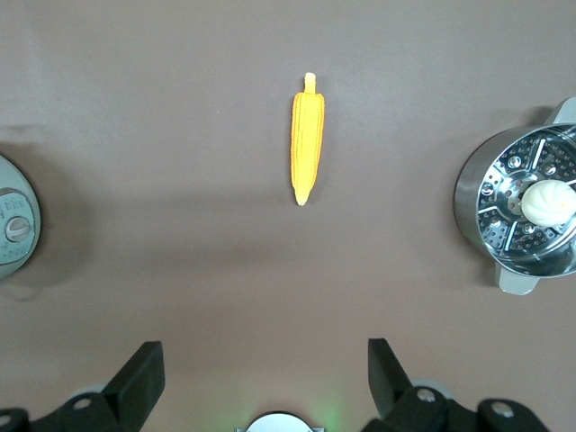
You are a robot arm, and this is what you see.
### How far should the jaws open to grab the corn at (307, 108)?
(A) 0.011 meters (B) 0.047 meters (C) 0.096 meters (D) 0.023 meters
(B) 0.047 meters

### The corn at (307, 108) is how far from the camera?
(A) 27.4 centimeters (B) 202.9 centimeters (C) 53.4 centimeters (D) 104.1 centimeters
(C) 53.4 centimeters

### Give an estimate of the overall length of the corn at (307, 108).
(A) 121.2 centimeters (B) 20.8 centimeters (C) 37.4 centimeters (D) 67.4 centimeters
(B) 20.8 centimeters

